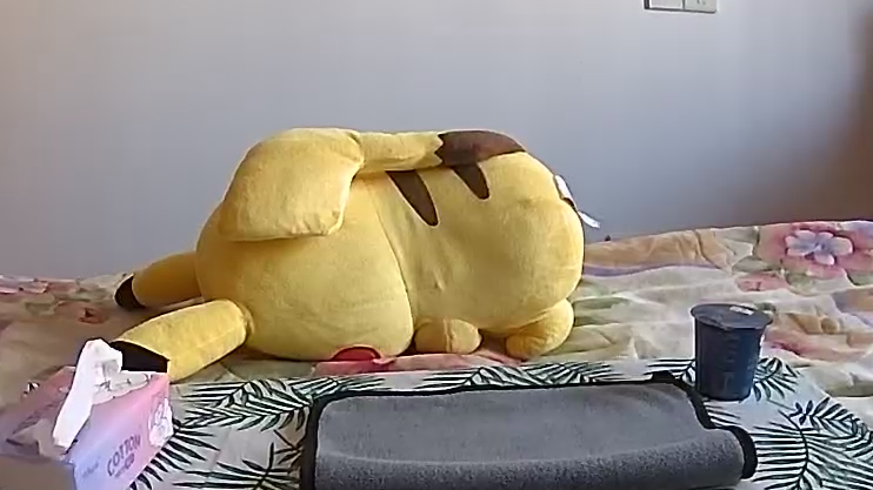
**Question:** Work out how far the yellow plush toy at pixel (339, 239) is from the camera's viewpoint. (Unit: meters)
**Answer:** Estimated at 0.789 meters.

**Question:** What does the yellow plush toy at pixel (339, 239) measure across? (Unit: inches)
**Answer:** 8.2 inches or so.

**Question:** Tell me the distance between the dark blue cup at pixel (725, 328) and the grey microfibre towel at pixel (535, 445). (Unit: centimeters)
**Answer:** Roughly 19.4 centimeters in a straight line.

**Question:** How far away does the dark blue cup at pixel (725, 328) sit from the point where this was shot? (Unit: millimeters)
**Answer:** About 647 millimeters from the camera.

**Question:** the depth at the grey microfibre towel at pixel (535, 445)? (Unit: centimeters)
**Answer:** It's roughly 57.5 centimeters from the lens.

